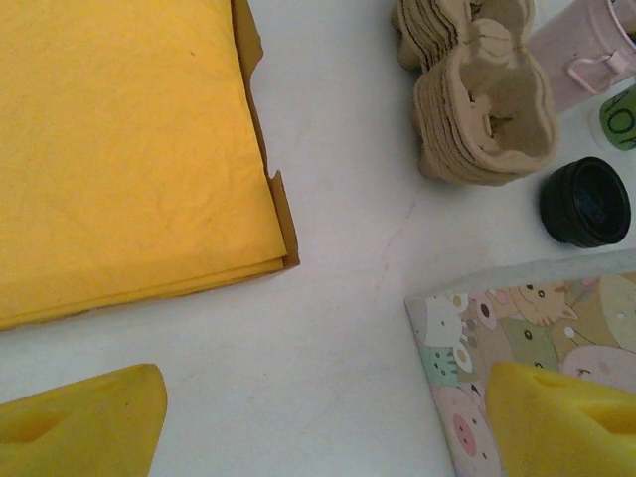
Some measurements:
Operator: So how far away from us is pixel (371, 387) in this picture (inches)? Leave out the unit.
Robot: 11.7
Operator: Does pixel (280, 380) appear deeper in the image than pixel (586, 134)? Answer yes or no.
Robot: No.
Operator: Guess how far pixel (291, 256) is from the lens. Measure in inches. Leave out the unit.
Robot: 9.6
Operator: What is the depth value of pixel (450, 221) (inches)? Leave out the unit.
Robot: 14.2
Operator: So how far away from us is pixel (103, 358) in this picture (inches)? Leave out the unit.
Robot: 9.3
Operator: I'd like the distance from the camera to pixel (493, 311). Measure in inches. Leave out the unit.
Robot: 9.3
